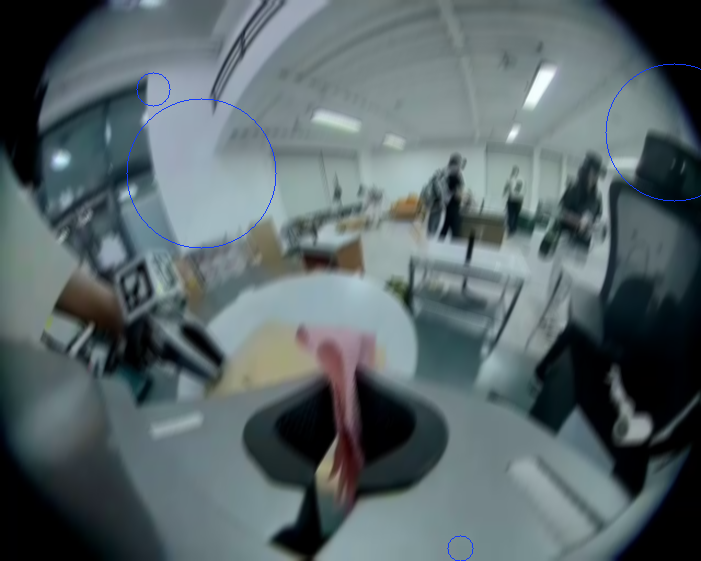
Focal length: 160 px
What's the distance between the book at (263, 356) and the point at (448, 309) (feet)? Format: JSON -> {"answer_ft": 4.0}
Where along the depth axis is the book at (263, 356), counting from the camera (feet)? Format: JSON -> {"answer_ft": 0.7}
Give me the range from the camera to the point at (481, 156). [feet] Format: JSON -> {"answer_ft": 11.7}
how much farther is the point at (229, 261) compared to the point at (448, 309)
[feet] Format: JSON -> {"answer_ft": 5.3}
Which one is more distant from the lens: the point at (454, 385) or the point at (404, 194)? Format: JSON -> {"answer": "point at (404, 194)"}
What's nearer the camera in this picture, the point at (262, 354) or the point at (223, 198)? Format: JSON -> {"answer": "point at (262, 354)"}
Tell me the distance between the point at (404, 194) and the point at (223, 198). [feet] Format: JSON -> {"answer_ft": 19.5}
